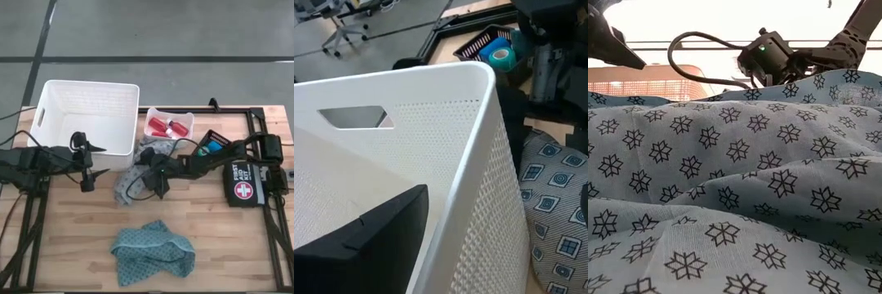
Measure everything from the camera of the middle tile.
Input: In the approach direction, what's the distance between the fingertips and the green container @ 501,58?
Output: 15.1 in more.
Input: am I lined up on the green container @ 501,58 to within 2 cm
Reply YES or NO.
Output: NO
